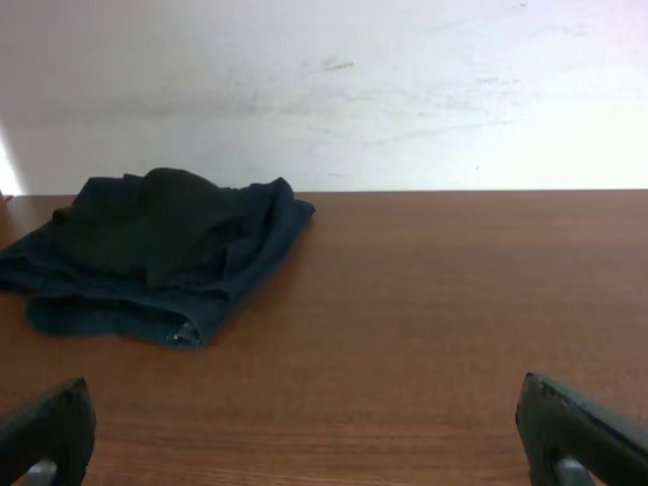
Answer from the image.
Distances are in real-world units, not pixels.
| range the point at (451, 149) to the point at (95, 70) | 0.489 metres. |
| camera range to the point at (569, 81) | 0.537 metres. |
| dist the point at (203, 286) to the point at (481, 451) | 0.239 metres. |
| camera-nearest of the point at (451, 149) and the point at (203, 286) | The point at (203, 286). |
